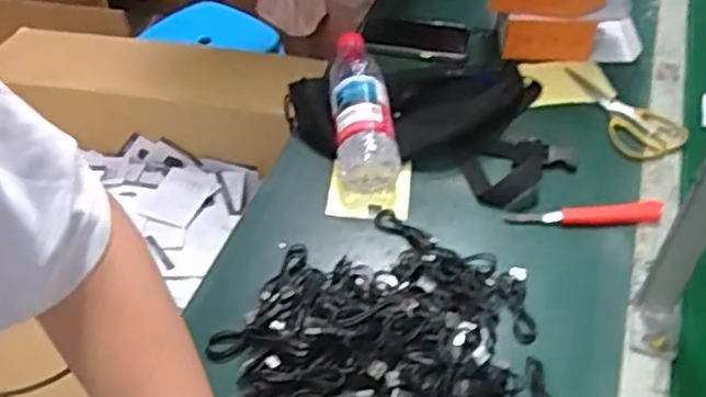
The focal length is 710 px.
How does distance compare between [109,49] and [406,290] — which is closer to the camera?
[406,290]

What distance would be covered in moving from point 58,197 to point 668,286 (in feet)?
1.79

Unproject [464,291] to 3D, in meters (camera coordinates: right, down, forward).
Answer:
(0.104, 0.087, 0.664)

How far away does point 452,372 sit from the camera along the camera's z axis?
0.55 meters

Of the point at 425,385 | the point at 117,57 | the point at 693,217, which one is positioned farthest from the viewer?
the point at 117,57

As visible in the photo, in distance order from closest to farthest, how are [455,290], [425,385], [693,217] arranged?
[425,385] < [693,217] < [455,290]

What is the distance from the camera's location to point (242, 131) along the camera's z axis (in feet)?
3.18

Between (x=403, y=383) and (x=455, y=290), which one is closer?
(x=403, y=383)

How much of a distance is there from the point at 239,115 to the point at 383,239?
1.083ft

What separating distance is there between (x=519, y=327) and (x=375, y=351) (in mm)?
165

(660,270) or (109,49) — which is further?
(109,49)

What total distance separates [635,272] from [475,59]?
14.38 inches

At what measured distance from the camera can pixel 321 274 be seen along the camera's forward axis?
67.7 centimetres

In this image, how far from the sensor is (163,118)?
1.00m

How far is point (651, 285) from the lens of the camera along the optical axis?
2.155 ft

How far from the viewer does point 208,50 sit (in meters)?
1.05

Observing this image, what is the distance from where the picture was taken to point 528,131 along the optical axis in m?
0.83

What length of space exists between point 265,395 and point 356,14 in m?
0.72

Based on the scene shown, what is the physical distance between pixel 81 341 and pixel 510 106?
63.5 centimetres

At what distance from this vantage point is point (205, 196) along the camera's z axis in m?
1.00

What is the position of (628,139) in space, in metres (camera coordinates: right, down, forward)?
(0.325, -0.069, 0.835)

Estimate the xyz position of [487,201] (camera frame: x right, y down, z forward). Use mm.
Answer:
(146, 3, 770)

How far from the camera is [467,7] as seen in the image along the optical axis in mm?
1312
